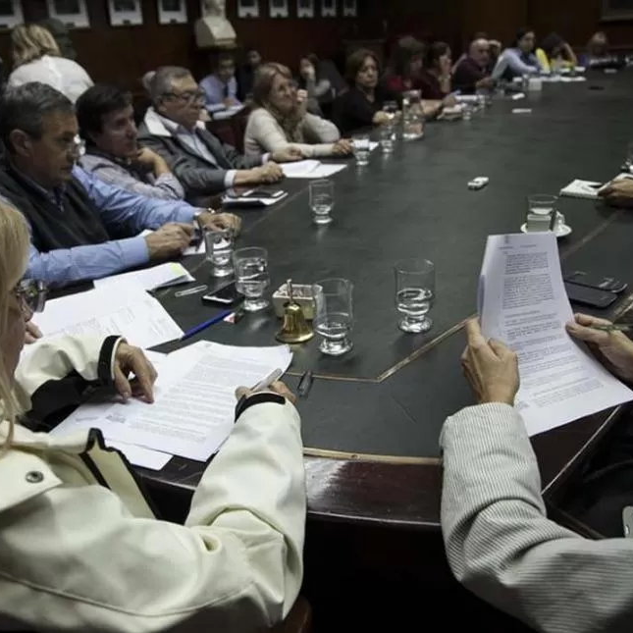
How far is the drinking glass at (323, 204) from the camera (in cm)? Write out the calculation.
Edge pixels: (321, 179), (321, 225)
True size parallel to the image plane ~ 15.7 cm
Size in the image = 225 - 179 = 46 px
Focal length ~ 660 px
Depth = focal length * true size / size in the image = 660 * 15.7 / 46 = 225.3 cm
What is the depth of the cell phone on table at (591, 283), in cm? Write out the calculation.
Edge pixels: (564, 274), (626, 288)
True size parallel to the image plane ~ 14.8 cm
Size in the image = sqrt((626 - 564)**2 + (288 - 274)**2) = 64 px
Depth = focal length * true size / size in the image = 660 * 14.8 / 64 = 152.6 cm
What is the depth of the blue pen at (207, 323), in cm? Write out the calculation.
Edge pixels: (180, 339), (232, 310)
True size parallel to the image plane ~ 13.4 cm
Size in the image = sqrt((232 - 180)**2 + (339 - 310)**2) = 60 px
Depth = focal length * true size / size in the image = 660 * 13.4 / 60 = 147.4 cm
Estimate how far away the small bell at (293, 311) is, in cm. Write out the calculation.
Edge pixels: (290, 279), (281, 341)
True size parallel to the image plane ~ 13.4 cm
Size in the image = sqrt((290 - 281)**2 + (341 - 279)**2) = 63 px
Depth = focal length * true size / size in the image = 660 * 13.4 / 63 = 140.4 cm
